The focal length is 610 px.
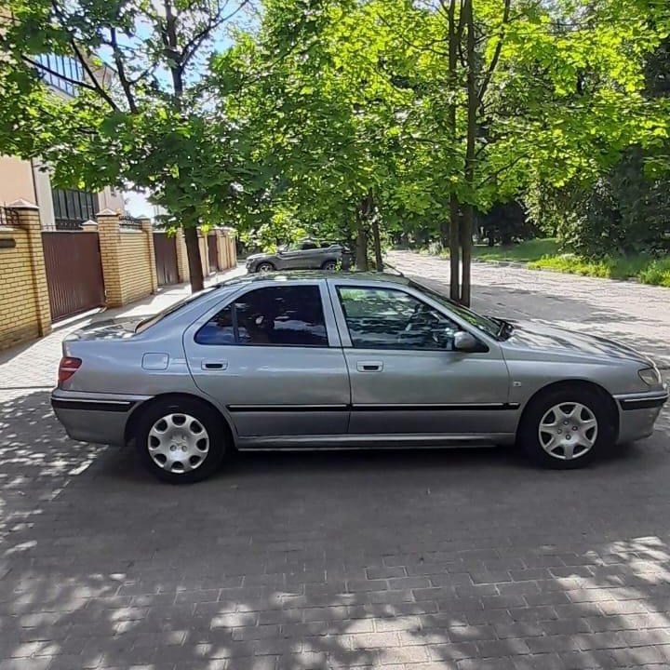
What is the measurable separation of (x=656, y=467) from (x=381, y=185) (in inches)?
203

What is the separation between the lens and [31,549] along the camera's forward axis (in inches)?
148

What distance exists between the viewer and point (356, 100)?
28.3ft

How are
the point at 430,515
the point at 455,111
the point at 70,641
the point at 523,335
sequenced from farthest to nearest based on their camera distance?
1. the point at 455,111
2. the point at 523,335
3. the point at 430,515
4. the point at 70,641

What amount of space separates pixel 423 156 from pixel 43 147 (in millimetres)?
4619

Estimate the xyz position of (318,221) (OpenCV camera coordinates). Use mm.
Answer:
(-426, -2955, 15922)

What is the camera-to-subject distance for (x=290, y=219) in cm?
1217

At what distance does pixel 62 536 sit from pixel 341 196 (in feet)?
17.5

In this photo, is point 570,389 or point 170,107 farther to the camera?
point 170,107

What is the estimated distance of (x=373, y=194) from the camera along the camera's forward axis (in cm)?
1066

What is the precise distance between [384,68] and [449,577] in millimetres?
7877

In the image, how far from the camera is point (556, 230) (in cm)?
3073

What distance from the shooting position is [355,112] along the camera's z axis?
8508 mm

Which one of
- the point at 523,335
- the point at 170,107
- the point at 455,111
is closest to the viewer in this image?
the point at 523,335

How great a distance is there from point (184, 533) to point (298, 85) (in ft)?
18.2

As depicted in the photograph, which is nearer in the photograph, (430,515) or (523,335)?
(430,515)

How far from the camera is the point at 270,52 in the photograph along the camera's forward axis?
7.30m

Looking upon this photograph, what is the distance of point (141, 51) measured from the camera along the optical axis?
6922 mm

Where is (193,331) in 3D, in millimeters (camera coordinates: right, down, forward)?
(-1092, -25, 4688)

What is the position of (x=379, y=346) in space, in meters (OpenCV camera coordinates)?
(0.34, 0.09, 4.68)

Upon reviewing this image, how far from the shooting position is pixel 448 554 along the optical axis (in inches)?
141

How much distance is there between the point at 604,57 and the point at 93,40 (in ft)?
19.9

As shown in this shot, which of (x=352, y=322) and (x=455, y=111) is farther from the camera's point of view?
(x=455, y=111)
